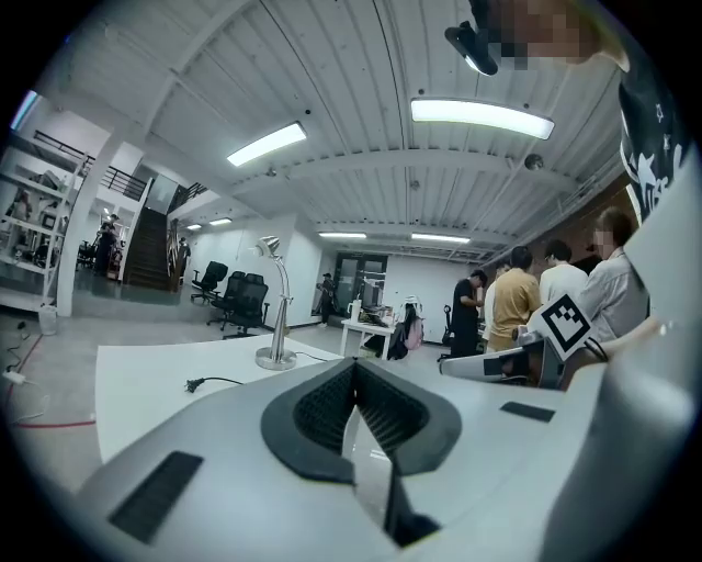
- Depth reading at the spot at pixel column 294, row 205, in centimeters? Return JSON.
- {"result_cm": 354}
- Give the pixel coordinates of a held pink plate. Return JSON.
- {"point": null}
